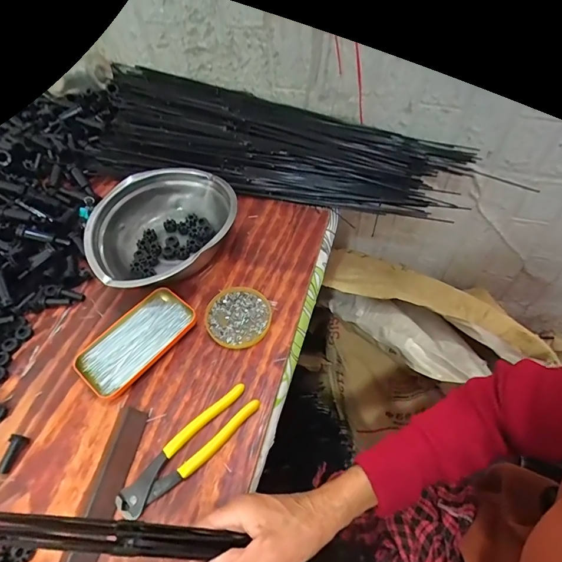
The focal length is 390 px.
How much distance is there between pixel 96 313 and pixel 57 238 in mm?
137

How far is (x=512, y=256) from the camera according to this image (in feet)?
2.787

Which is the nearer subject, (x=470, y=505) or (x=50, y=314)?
(x=470, y=505)

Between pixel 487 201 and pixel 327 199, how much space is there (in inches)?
14.18

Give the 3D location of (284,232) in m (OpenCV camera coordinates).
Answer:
(0.005, -0.074, 0.589)

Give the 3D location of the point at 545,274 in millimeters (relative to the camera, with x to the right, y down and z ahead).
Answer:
(587, -15, 859)

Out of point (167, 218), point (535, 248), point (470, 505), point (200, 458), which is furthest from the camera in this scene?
point (535, 248)

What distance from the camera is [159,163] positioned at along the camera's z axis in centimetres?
66.4

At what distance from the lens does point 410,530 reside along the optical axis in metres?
0.466

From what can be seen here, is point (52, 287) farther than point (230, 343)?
Yes

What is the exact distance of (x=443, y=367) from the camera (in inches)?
24.85

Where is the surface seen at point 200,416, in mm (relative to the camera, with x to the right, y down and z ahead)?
(-88, 149, 425)

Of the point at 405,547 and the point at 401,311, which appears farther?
the point at 401,311

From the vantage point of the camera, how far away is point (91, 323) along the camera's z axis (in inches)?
20.08

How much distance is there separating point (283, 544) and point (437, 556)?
0.791 ft

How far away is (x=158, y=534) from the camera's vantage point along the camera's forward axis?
0.994ft

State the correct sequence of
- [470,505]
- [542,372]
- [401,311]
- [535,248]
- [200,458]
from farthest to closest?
[535,248], [401,311], [470,505], [200,458], [542,372]

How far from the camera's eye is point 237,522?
33.9 cm

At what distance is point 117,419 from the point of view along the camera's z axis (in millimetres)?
431

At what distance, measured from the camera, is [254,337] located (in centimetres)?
48.3

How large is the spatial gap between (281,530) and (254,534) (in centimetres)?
2.6

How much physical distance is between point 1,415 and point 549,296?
1.075 metres

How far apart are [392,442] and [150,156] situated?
0.586 meters
